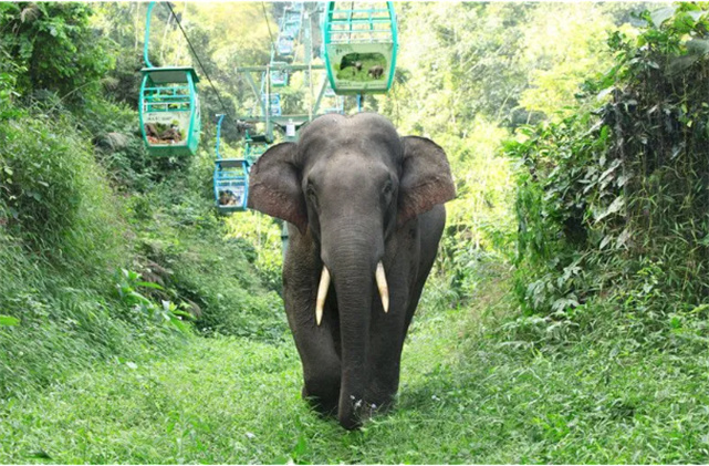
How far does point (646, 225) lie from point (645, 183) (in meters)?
0.35

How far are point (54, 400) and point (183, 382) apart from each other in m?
1.68

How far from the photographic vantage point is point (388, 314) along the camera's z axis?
278 inches

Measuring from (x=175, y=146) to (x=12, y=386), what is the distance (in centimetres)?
768

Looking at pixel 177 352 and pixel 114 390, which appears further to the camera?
pixel 177 352

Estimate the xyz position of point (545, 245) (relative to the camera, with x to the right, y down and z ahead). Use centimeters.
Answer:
(179, 11, 952)

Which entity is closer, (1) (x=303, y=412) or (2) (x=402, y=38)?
(1) (x=303, y=412)

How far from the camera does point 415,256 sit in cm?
762

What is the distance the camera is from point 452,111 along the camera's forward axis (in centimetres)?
3959

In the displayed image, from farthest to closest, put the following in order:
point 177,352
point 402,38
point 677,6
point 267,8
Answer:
point 267,8
point 402,38
point 177,352
point 677,6

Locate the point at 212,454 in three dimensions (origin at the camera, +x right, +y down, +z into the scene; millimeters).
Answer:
(-770, 1203, 5535)

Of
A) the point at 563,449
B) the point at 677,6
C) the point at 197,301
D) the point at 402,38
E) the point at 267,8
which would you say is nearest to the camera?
the point at 563,449

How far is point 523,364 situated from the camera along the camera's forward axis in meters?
8.12

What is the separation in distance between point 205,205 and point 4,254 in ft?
53.8

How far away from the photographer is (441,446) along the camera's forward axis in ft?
18.4

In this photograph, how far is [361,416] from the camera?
6.49m

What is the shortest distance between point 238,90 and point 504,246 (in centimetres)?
4252

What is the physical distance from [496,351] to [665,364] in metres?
2.60

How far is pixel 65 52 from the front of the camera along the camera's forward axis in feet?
53.6

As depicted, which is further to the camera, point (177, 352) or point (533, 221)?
point (177, 352)

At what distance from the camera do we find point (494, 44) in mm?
41500

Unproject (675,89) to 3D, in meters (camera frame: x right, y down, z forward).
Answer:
(2.72, -1.22, 8.62)

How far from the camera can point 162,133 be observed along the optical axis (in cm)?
1470
